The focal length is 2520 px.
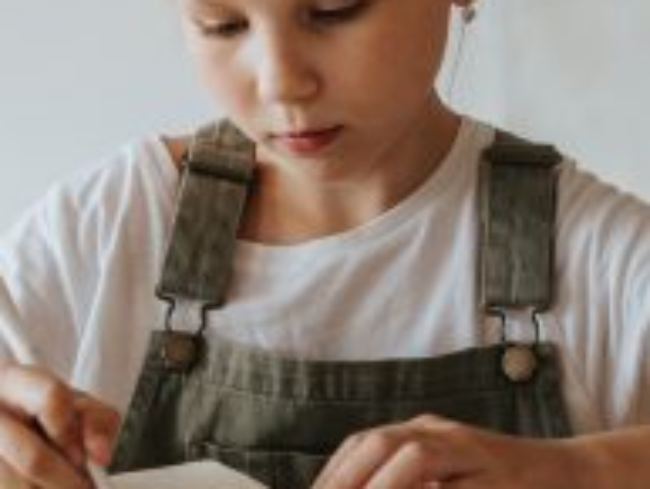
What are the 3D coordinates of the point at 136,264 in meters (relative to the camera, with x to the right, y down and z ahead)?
(-0.13, 0.01, 1.80)

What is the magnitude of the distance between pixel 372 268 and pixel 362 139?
0.45 feet

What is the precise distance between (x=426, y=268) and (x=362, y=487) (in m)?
0.51

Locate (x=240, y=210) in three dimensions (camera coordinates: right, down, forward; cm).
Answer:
(-6, -2, 180)

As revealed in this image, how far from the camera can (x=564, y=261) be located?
1.77 m

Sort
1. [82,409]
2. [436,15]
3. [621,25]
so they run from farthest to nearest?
[621,25], [436,15], [82,409]

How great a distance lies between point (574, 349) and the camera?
1.75m

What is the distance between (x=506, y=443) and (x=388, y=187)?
1.62 feet

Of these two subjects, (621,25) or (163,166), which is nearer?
(163,166)

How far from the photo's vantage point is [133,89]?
403cm

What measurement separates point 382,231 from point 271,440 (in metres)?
0.19

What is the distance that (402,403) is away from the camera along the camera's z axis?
1.71 meters

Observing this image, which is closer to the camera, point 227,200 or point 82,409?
point 82,409

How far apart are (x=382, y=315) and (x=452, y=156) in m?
0.14

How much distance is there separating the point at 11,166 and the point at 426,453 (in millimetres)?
2818

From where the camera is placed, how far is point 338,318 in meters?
1.77

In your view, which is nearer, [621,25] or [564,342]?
[564,342]

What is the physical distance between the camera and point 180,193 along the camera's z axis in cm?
181

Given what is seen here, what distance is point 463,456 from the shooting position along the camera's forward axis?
131 centimetres

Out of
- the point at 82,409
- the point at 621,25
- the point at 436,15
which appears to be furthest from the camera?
the point at 621,25

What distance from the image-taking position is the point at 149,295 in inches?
71.0

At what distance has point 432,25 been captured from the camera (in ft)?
5.49

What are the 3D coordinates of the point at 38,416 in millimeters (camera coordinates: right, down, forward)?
(-151, 90, 1329)
